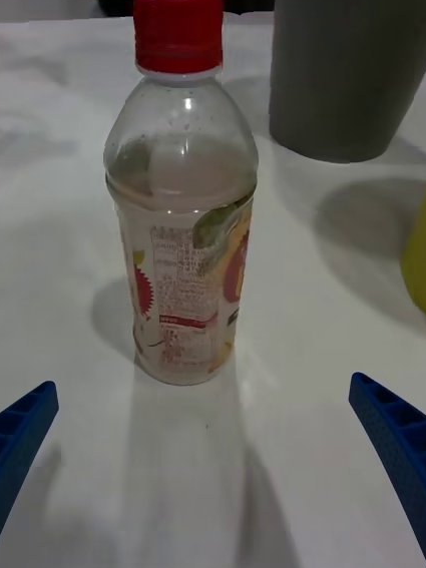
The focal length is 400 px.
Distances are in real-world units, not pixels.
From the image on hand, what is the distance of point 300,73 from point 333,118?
5.9cm

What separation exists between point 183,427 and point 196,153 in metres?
0.16

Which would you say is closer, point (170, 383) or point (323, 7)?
point (170, 383)

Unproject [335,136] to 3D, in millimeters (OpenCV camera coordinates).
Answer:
(135, -163, 436)

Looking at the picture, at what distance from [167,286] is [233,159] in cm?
6.7

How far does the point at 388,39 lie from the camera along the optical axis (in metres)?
0.35

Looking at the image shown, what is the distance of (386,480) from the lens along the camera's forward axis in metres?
0.22

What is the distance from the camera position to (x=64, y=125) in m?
0.49

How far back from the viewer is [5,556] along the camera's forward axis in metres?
0.19

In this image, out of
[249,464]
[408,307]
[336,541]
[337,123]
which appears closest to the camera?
[336,541]

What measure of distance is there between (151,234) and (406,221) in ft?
1.02

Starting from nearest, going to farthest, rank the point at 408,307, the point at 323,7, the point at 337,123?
1. the point at 408,307
2. the point at 323,7
3. the point at 337,123

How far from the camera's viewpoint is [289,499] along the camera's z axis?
214 mm

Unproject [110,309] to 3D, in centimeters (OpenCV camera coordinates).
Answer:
(-7.8, 1.9, 29.7)

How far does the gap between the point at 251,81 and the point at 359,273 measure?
427 millimetres

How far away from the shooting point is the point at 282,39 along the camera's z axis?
407 millimetres

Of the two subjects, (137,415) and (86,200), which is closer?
(137,415)

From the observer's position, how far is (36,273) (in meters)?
0.32

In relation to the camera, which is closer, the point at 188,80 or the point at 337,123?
the point at 188,80

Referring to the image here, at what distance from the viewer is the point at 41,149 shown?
0.45 m

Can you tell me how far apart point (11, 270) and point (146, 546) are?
228 millimetres

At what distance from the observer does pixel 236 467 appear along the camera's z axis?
224 mm

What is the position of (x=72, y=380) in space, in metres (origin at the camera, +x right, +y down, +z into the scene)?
(-0.091, 0.063, 0.254)
